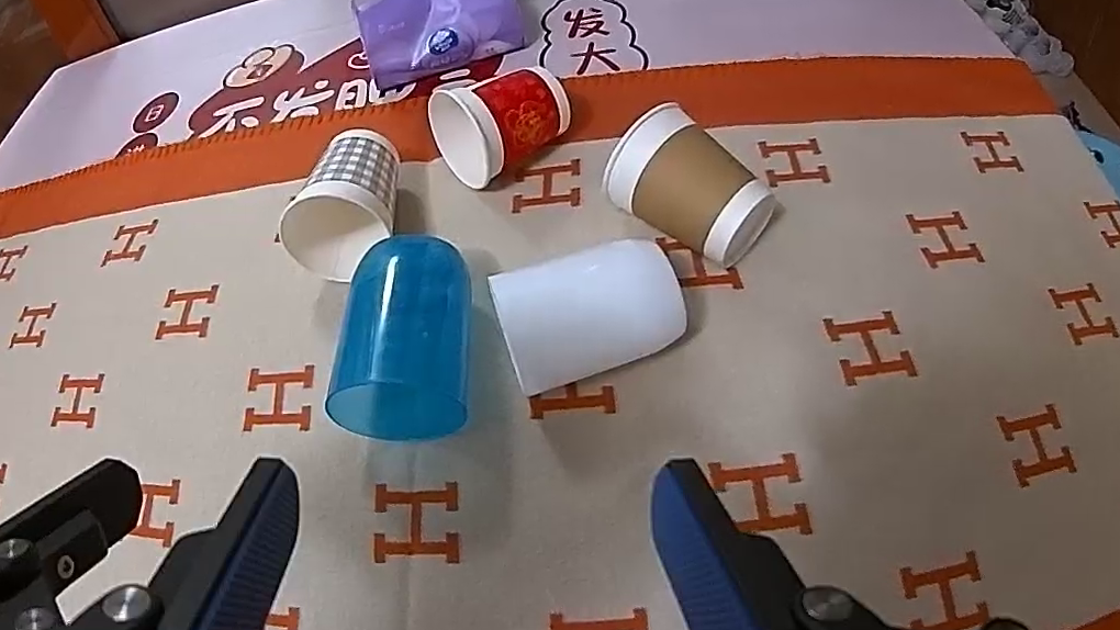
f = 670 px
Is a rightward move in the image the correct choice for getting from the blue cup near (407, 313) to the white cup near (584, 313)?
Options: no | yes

yes

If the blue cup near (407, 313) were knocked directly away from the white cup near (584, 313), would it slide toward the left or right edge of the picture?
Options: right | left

left

